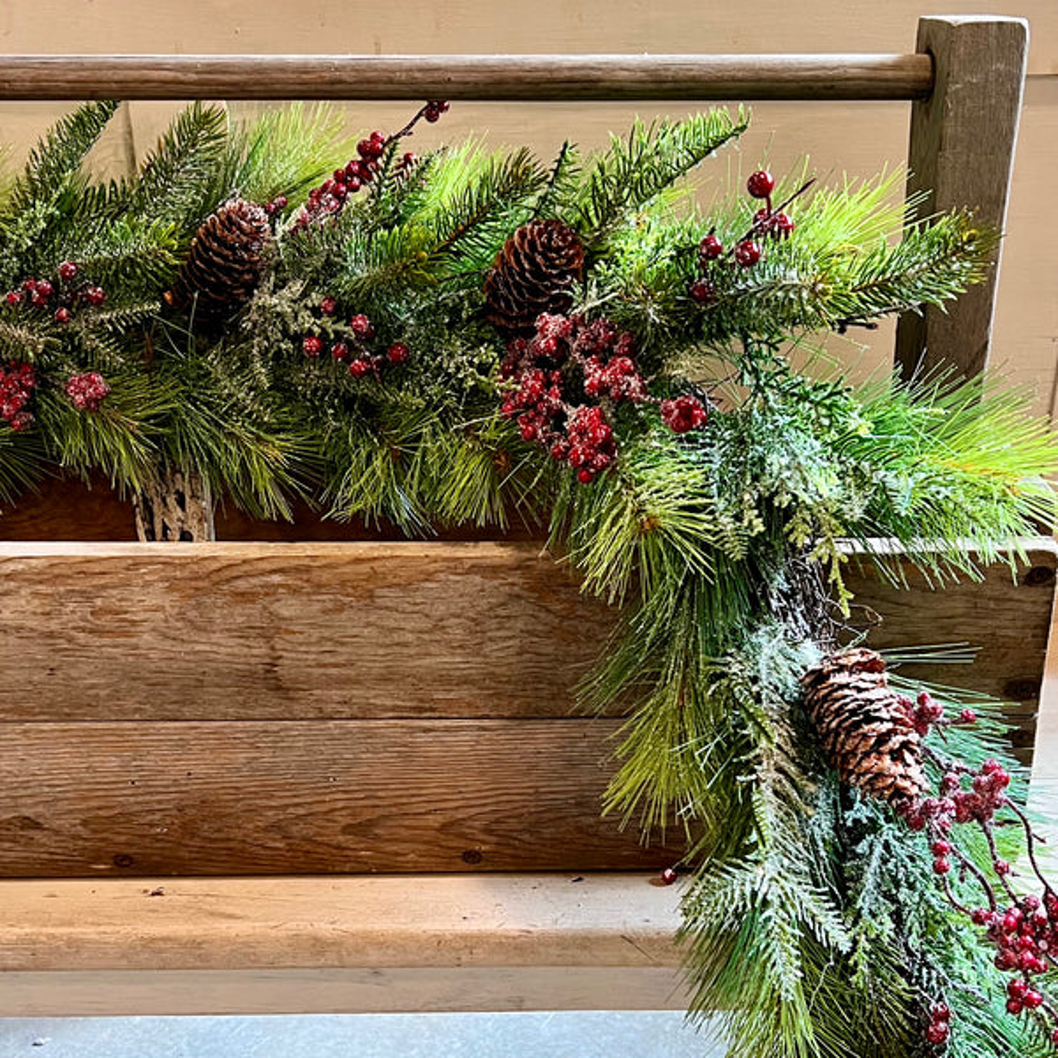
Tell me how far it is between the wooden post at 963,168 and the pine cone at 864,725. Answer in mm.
approximately 304mm
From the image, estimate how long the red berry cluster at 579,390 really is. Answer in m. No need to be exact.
approximately 0.10m
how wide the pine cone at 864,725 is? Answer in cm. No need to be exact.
approximately 4cm
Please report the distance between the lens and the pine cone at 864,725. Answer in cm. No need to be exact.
approximately 81cm
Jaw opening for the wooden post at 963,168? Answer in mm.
approximately 50mm
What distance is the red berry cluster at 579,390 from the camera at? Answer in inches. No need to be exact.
approximately 36in
